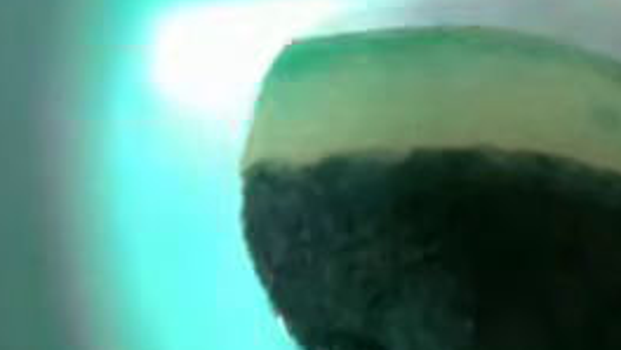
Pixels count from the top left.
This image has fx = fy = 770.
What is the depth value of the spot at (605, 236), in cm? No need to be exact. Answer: Approx. 9cm.
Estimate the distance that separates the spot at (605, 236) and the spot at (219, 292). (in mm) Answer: Approx. 50mm.
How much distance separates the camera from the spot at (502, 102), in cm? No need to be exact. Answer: Approx. 9cm.
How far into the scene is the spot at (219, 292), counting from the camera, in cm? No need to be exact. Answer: Approx. 10cm.
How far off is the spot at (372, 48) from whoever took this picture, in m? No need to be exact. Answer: Approx. 0.09m.
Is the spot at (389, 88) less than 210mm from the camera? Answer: Yes.
